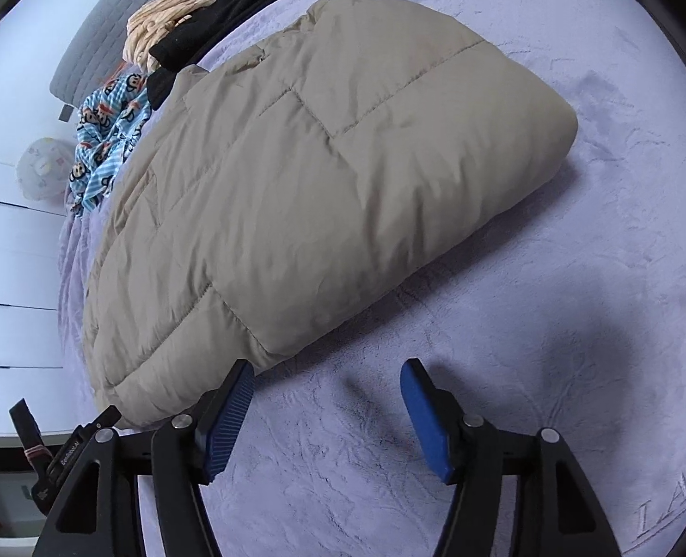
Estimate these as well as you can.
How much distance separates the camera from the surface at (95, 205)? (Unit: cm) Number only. 47.0
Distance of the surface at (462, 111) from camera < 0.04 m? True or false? False.
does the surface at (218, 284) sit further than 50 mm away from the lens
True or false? True.
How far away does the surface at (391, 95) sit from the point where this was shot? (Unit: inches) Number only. 3.9
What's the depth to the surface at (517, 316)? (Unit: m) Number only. 0.113
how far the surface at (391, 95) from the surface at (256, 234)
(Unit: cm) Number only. 8.0
